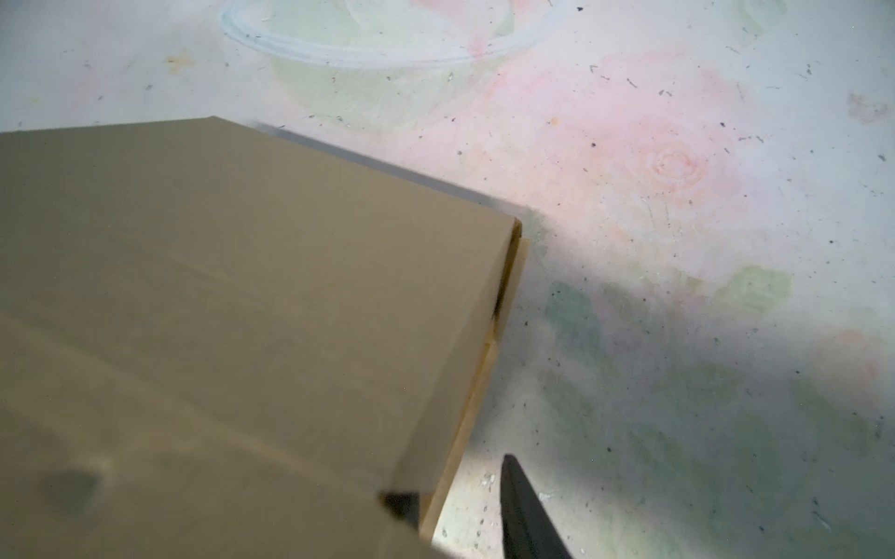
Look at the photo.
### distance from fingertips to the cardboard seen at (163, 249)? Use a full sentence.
The gap from the gripper tips to the cardboard seen at (163, 249) is around 4.1 inches.

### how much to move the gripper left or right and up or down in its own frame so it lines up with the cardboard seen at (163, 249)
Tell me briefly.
It's 3.3 inches to the left and 2.2 inches up.

